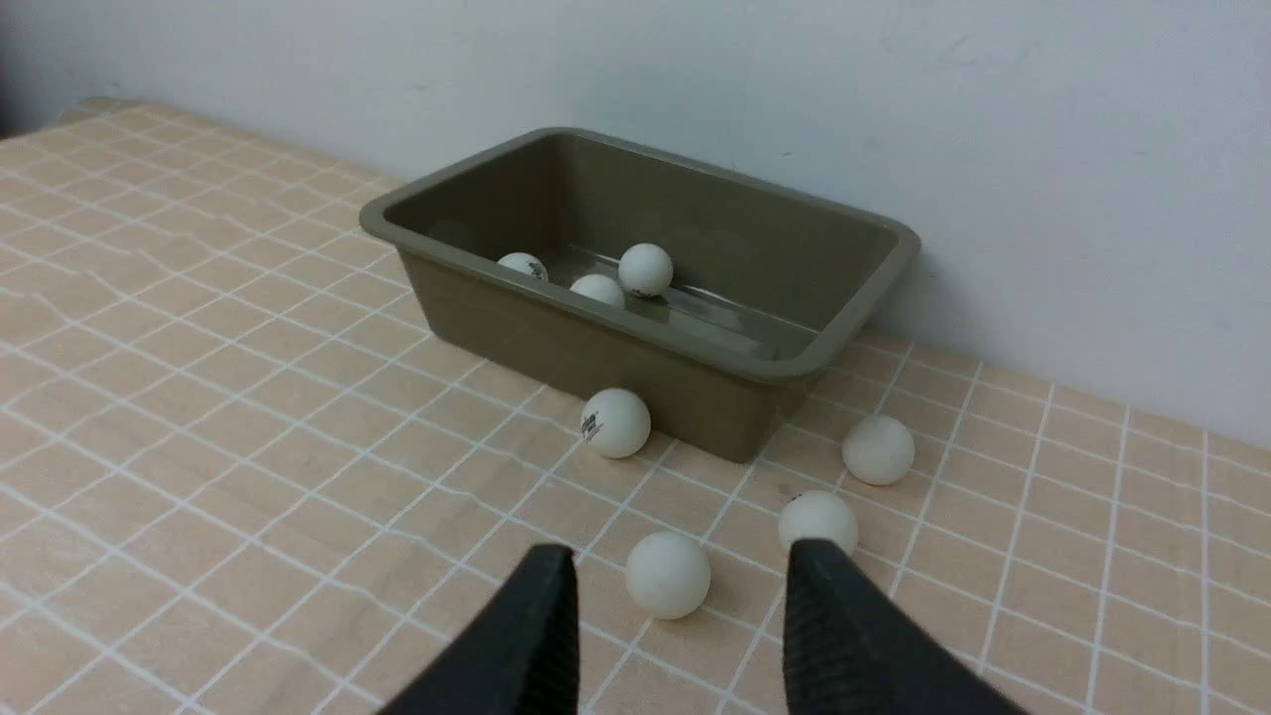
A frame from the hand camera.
Please tell me the depth of the ball located at column 668, row 567 as seen from the camera. In inches, please. Round it. Return JSON.
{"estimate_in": 16}

Is the ball located at column 668, row 567 more than 0.6 inches in width? Return JSON.
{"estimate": true}

